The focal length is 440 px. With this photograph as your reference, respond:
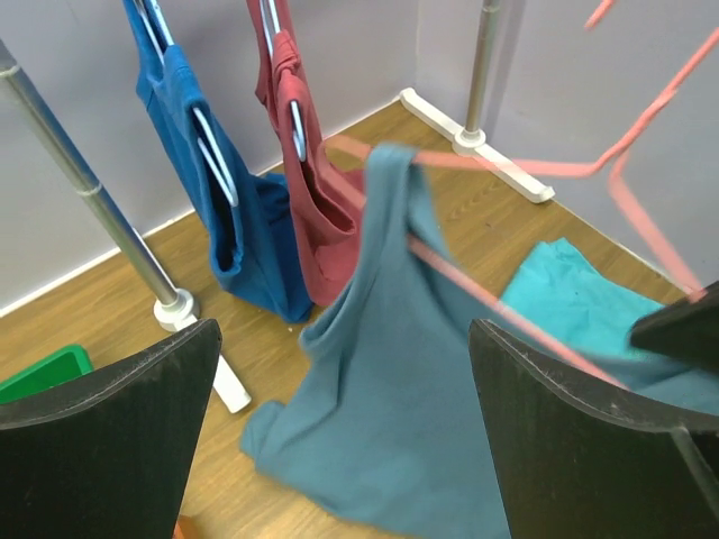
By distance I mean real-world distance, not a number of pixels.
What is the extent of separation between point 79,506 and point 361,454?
439 millimetres

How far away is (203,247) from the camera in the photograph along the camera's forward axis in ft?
2.331

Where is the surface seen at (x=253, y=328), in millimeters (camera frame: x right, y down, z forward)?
(-156, 77, 629)

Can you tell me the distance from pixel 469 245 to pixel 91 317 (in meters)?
0.584

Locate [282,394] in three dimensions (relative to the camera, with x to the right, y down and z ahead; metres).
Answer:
(-0.105, 0.157, 0.575)

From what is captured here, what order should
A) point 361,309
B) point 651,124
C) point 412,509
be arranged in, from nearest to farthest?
point 361,309 → point 412,509 → point 651,124

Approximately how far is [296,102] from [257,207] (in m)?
0.166

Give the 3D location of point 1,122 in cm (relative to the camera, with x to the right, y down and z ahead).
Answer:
(-42.7, -18.0, 51.5)

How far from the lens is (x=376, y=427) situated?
0.477 meters

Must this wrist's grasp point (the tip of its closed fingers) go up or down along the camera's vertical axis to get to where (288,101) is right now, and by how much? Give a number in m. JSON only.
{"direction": "up", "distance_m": 0.141}

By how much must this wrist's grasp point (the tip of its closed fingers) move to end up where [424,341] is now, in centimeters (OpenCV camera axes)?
(5.8, 3.7, 21.9)

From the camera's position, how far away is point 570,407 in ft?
0.257

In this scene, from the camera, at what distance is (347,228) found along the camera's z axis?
1.617 feet

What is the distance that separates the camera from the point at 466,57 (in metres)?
0.775

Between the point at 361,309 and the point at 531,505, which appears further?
the point at 361,309

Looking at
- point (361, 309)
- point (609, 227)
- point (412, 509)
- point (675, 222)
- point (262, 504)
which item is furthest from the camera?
point (609, 227)

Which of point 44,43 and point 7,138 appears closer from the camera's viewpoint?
point 44,43

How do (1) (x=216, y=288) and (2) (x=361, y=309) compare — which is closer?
(2) (x=361, y=309)

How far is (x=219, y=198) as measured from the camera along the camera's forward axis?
41.5 cm

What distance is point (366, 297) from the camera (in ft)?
1.204

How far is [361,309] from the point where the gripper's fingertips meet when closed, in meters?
0.229

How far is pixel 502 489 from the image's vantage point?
4.60 inches

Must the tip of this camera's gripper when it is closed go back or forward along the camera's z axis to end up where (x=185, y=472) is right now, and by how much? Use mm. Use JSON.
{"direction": "back", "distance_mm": 28}

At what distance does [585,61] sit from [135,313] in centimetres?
74.5

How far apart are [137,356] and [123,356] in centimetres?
58.2

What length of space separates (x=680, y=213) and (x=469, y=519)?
50.9 centimetres

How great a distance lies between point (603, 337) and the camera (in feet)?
1.896
